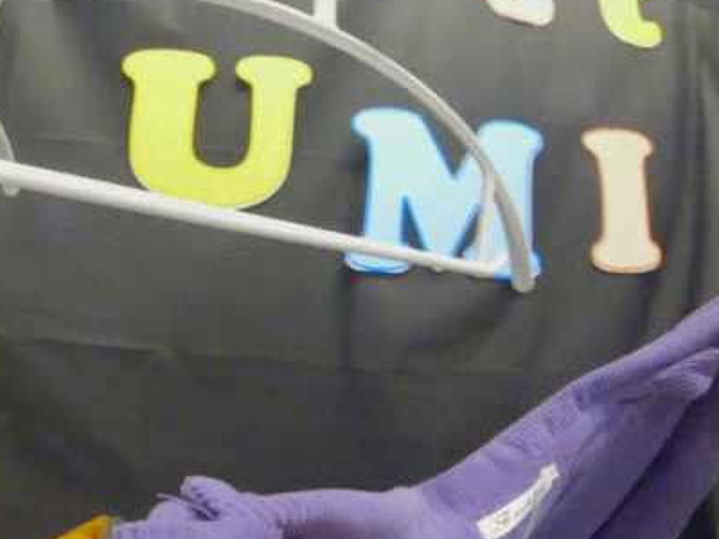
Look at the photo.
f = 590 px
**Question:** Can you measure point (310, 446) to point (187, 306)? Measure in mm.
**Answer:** Somewhere around 364 millimeters.

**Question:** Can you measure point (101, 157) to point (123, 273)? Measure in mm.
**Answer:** Somewhere around 238 millimeters.

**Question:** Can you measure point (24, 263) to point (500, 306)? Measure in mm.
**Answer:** Somewhere around 870 millimeters.

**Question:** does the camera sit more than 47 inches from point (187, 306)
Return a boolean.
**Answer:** False

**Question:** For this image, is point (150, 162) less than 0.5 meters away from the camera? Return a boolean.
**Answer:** False

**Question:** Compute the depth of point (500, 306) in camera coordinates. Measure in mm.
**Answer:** Looks like 1063 millimeters.

